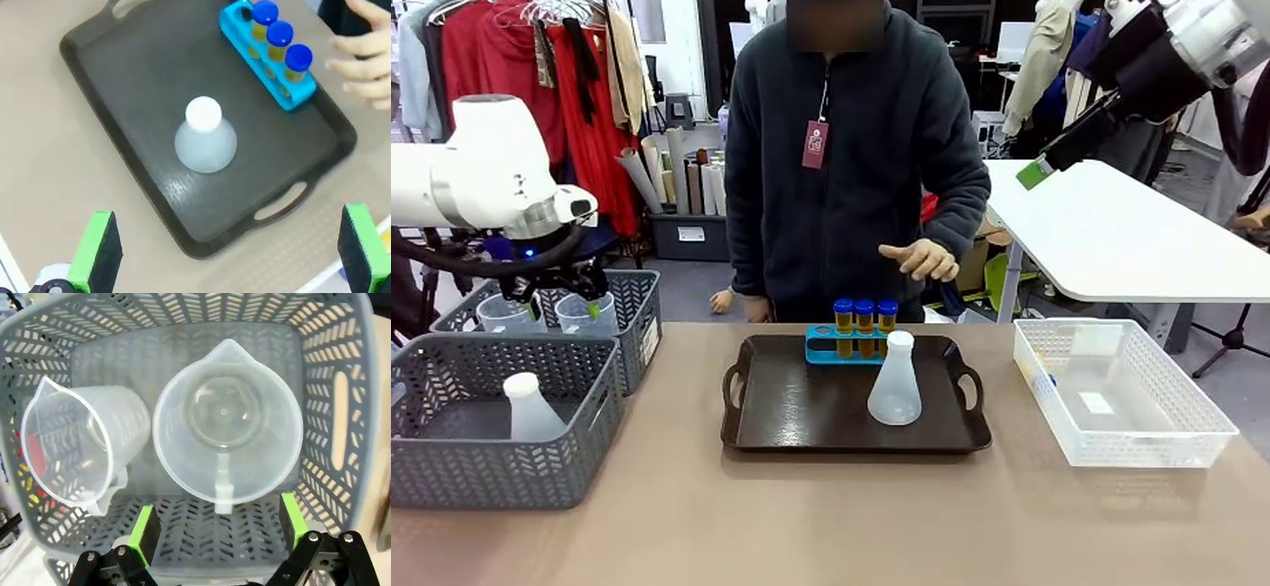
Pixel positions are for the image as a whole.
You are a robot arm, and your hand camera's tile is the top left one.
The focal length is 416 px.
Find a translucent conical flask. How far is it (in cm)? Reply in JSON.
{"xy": [205, 136], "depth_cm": 48.2}
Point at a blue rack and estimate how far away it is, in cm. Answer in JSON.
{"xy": [268, 60], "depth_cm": 55.9}
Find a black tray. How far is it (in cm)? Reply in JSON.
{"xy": [132, 69], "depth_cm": 61.1}
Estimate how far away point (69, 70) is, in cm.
57.8
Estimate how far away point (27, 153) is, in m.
0.57
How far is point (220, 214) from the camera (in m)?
0.54
